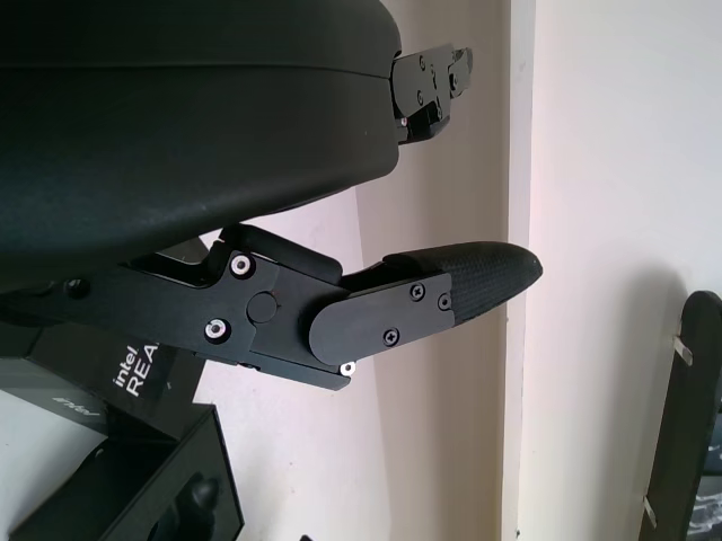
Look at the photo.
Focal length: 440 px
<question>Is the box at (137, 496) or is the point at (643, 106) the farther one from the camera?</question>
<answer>The point at (643, 106)</answer>
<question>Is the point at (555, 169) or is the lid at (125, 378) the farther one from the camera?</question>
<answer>The point at (555, 169)</answer>
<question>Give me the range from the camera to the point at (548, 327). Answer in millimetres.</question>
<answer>613 mm</answer>
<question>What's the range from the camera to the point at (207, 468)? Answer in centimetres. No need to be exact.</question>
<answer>22 cm</answer>
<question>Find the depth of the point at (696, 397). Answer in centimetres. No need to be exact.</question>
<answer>54 cm</answer>
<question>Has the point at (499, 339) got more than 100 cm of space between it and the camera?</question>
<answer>Nope</answer>
